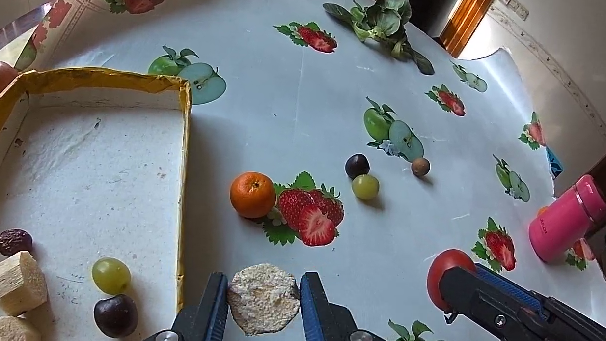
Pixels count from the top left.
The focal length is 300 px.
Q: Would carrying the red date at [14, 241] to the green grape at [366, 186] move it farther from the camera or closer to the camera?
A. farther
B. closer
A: A
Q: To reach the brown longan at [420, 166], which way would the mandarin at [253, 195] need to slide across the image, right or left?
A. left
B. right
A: B
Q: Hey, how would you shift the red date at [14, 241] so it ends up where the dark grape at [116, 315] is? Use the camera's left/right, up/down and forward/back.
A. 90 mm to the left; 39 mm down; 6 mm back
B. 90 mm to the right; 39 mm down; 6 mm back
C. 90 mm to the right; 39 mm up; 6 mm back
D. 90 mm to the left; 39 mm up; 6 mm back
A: B
